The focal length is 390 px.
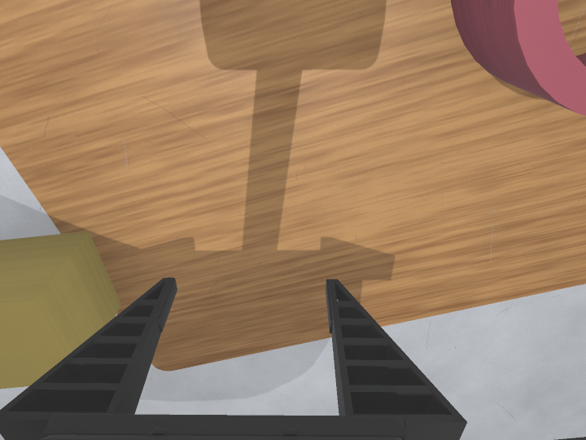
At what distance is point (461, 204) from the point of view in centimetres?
20.0

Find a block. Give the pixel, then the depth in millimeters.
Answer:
[49, 302], 166 millimeters

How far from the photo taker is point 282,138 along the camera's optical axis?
0.587 feet

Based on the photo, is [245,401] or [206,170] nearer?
[206,170]

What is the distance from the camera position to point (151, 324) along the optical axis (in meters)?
0.140

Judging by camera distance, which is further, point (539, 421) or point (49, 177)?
point (539, 421)

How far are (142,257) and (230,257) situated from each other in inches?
1.85

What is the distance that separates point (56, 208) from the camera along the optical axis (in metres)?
0.194

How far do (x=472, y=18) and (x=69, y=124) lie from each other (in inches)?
6.63

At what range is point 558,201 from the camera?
0.657 feet

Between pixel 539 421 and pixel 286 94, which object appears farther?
pixel 539 421

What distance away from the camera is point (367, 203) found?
19.8 centimetres

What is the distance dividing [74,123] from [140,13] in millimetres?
57

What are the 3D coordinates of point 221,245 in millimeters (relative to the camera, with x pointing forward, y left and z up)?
(208, 38, -14)

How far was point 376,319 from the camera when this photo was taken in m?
0.240

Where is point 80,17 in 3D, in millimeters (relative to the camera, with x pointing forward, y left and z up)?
(151, 82, 78)

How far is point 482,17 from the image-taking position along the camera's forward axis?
13.2cm

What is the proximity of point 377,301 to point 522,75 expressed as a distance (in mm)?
143
